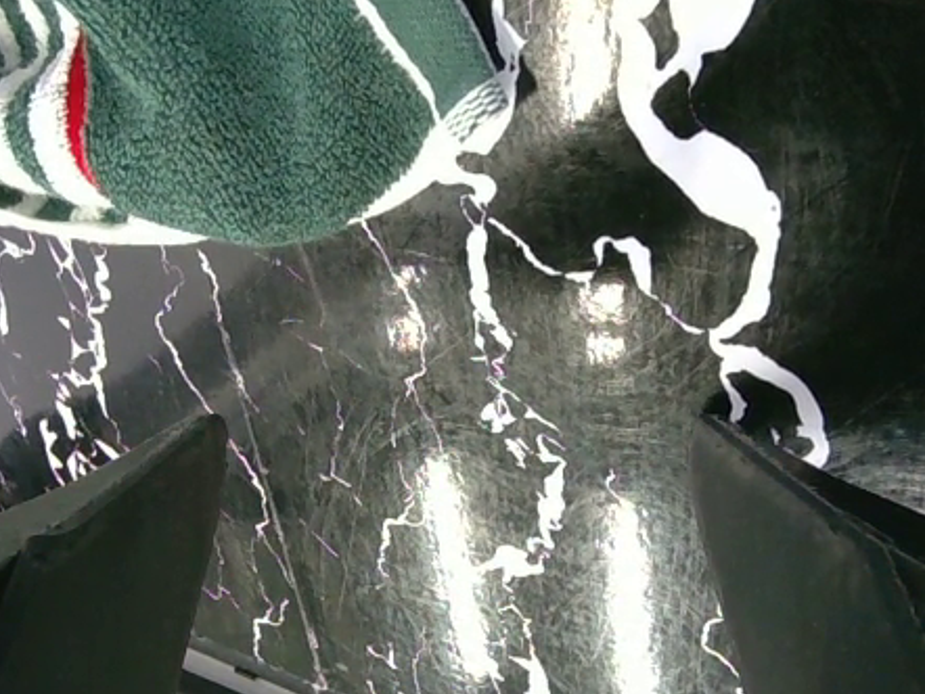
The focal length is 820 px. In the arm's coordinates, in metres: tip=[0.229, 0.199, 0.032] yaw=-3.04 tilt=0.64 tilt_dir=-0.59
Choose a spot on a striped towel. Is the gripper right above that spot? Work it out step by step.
Striped towel: at (118, 30)
Spot straight below the gripper: (515, 378)
Error right in the image ≈ -0.063 m
Error up in the image ≈ 0.068 m
Image right, in the arm's axes = (cos(yaw), sin(yaw)) = (cos(-3.04), sin(-3.04)) = (-0.995, -0.101)
Image up, in the arm's axes = (-sin(yaw), cos(yaw)) = (0.101, -0.995)
Move = error right * image right + error up * image up = -0.063 * (-0.995, -0.101) + 0.068 * (0.101, -0.995) = (0.070, -0.061) m
Target = tip + move = (0.229, 0.199) + (0.070, -0.061) = (0.299, 0.138) m
Length of the move = sqrt(0.070^2 + (-0.061)^2) = 0.093 m
Lined up (within 0.02 m)? 0.093 >= 0.02, so no
